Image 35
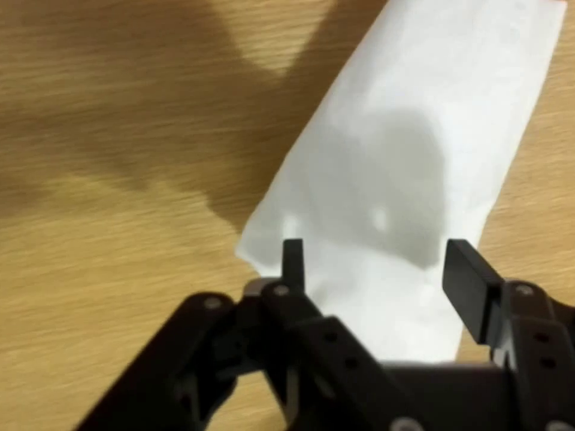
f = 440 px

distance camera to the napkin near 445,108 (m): 0.175
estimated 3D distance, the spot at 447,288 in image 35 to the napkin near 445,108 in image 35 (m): 0.071
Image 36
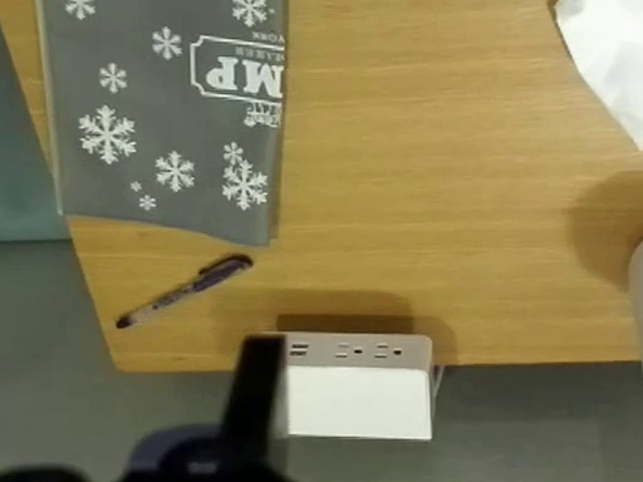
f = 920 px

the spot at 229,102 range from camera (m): 0.658
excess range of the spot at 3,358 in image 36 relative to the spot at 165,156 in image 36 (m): 0.241
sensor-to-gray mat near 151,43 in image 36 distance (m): 0.646
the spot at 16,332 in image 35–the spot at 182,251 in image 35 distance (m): 0.092
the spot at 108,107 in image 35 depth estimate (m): 0.187
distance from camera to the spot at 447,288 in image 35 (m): 0.164
